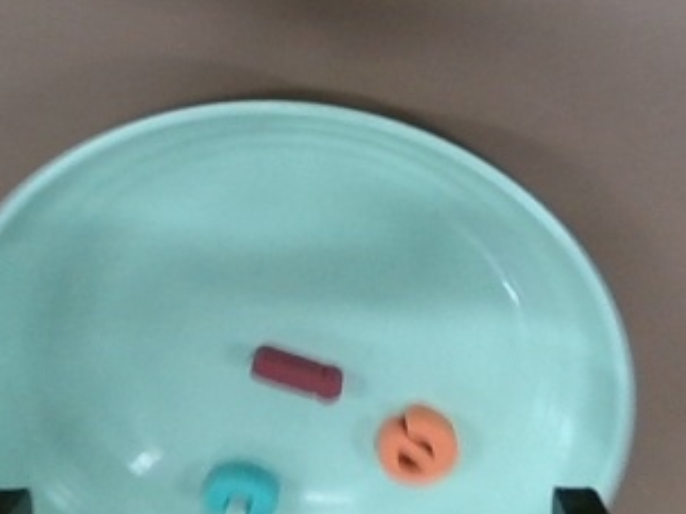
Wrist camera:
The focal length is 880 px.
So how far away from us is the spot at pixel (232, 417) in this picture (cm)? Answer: About 29.2 cm.
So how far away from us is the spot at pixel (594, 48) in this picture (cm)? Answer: About 23.4 cm.
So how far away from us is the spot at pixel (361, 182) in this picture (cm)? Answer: About 24.8 cm.
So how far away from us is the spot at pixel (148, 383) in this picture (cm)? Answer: About 28.6 cm.
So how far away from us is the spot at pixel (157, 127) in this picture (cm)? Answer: About 22.6 cm.
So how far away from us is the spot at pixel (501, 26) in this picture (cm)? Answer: About 23.2 cm.
